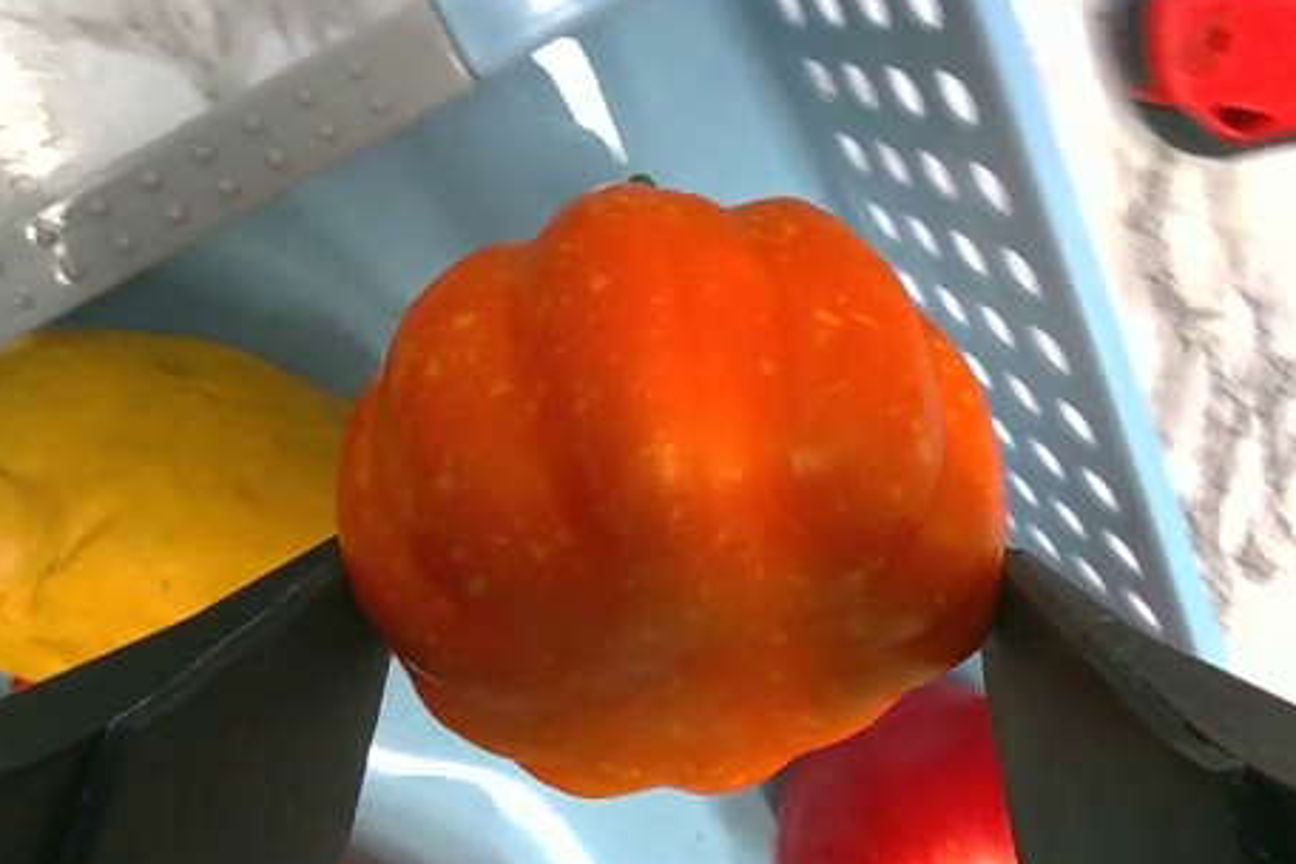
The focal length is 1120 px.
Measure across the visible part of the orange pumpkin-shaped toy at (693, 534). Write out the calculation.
Physical size ≈ 6.7 cm
Endpoints: (534, 238), (810, 751)
Size in pixels = sqrt((810 - 534)^2 + (751 - 238)^2) = 583 px
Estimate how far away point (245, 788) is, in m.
0.103
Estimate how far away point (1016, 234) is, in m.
0.169
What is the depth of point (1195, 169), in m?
0.260
